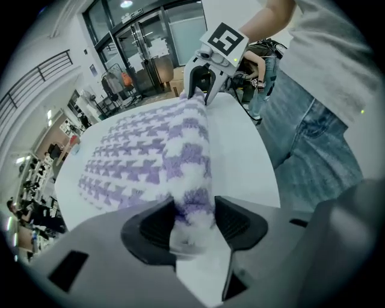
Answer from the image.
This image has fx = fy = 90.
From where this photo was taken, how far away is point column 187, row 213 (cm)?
approximately 8.9cm

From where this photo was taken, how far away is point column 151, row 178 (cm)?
approximately 12.6cm

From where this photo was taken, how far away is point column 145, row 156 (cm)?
approximately 15.1cm

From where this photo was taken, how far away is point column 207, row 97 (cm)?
approximately 21.0cm

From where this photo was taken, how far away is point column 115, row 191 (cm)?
approximately 11.9cm

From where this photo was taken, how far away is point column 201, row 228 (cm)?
approximately 8.5cm

